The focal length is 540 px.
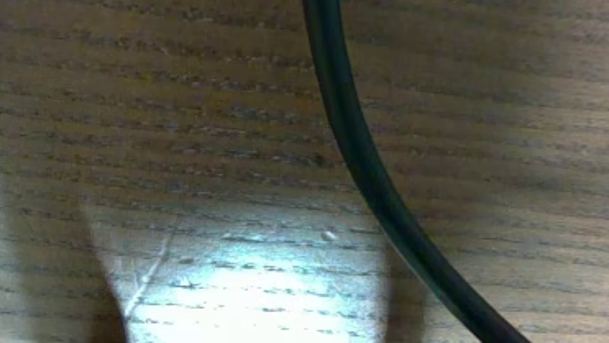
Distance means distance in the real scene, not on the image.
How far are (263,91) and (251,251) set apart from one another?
0.027 meters

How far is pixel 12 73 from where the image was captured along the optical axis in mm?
73

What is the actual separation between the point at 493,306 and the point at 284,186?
0.047 m

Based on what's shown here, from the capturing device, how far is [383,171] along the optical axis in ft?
0.278

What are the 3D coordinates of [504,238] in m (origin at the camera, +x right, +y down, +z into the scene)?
(0.035, 0.012, 0.095)

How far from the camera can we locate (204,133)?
0.264 feet

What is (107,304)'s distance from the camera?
0.089m

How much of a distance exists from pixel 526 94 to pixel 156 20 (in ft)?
0.186

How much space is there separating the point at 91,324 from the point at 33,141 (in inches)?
1.34

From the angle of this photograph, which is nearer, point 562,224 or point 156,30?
point 156,30

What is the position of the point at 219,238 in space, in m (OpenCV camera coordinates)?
(-0.014, 0.011, 0.087)

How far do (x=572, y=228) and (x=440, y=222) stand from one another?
24 mm

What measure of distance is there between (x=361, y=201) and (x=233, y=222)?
0.070ft

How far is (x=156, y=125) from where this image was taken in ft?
0.259

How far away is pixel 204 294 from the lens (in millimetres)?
91

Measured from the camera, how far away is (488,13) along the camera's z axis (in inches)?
3.16

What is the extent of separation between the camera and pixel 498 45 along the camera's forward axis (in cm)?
8.2

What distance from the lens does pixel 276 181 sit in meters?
0.085

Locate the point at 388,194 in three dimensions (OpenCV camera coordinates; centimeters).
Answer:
(1.3, 0.4, 8.5)
